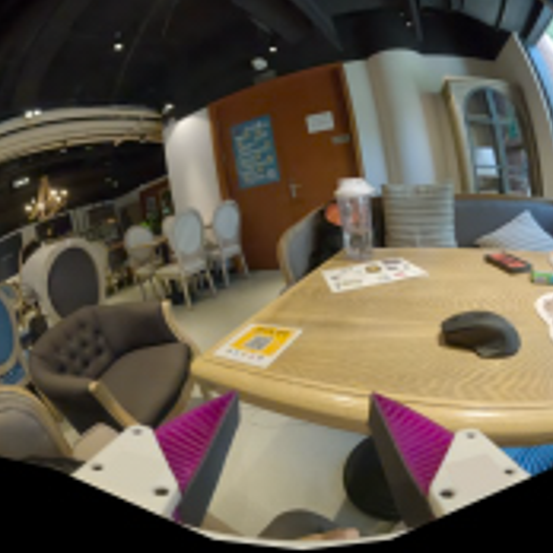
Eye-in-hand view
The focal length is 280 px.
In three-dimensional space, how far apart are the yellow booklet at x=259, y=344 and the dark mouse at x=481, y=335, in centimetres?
31.3
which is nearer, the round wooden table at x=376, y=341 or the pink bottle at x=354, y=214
round wooden table
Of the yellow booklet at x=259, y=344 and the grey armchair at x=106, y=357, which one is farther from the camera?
grey armchair
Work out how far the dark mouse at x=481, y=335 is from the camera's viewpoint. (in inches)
10.3
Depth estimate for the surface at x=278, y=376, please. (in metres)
0.329
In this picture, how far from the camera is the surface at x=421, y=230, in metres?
1.392
